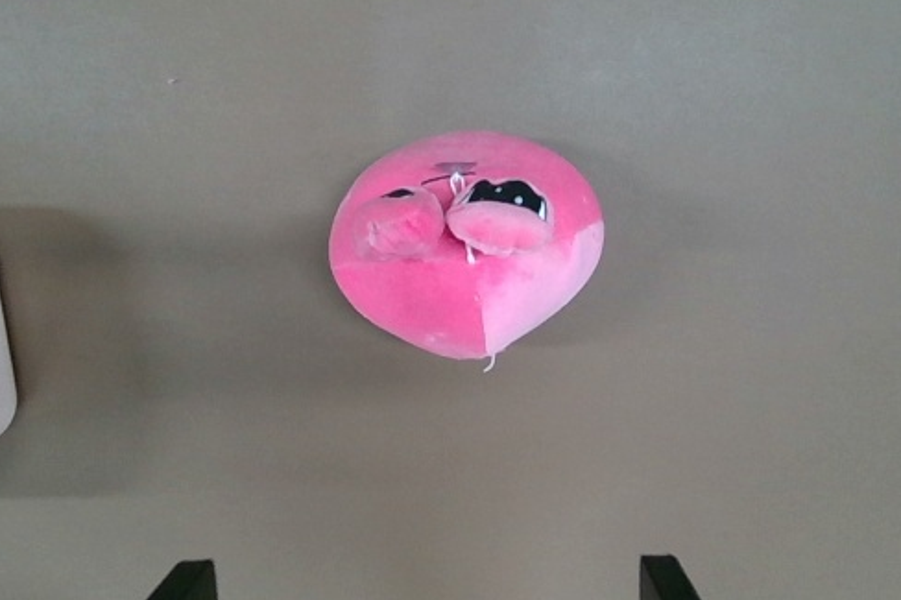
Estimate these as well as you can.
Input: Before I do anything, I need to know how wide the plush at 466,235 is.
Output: I'd estimate 172 millimeters.
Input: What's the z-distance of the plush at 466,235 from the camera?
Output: It's 384 millimeters away.
